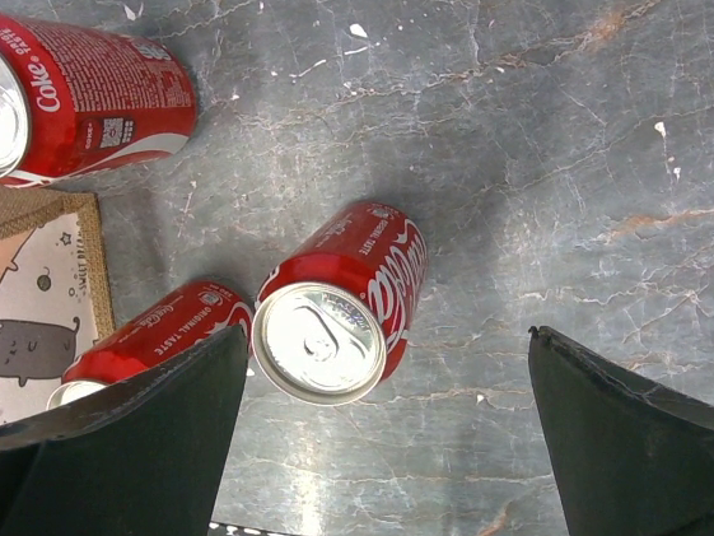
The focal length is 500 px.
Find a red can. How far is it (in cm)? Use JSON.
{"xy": [204, 307], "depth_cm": 28.4}
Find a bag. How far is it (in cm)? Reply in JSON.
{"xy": [49, 304], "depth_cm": 29.4}
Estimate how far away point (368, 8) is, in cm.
24.8
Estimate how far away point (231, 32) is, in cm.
26.2
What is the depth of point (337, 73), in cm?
26.2
